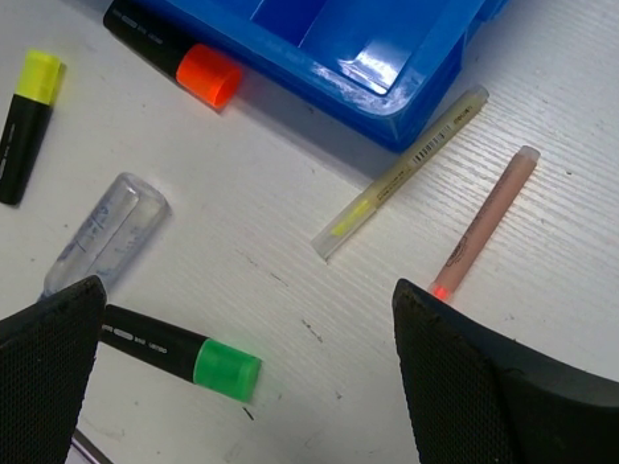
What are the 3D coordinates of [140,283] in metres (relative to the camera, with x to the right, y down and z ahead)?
(-0.105, 0.032, 0.315)

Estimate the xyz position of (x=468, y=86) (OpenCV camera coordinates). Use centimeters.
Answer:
(8.2, -7.6, 27.6)

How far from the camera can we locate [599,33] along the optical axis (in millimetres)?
263

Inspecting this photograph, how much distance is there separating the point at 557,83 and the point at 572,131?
0.083 feet

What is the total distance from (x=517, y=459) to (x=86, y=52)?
35.2 centimetres

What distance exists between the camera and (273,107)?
0.302 meters

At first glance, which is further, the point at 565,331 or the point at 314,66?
the point at 565,331

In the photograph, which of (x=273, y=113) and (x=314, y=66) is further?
(x=273, y=113)

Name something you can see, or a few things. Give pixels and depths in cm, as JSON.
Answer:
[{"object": "pink stick", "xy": [484, 222], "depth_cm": 26.4}, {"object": "green highlighter", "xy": [183, 354], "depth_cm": 28.8}, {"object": "pale-yellow stick", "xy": [401, 172], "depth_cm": 27.5}]

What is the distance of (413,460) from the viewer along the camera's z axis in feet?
0.884

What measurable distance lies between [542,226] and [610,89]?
0.073 meters

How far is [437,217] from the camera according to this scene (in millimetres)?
275

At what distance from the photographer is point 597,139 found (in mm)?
260

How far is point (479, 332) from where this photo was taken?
0.106 metres

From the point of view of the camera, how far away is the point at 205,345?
28.8cm

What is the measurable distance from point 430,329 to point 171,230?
0.226m

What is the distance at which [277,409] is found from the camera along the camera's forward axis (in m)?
0.289

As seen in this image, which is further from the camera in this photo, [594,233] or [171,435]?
[171,435]
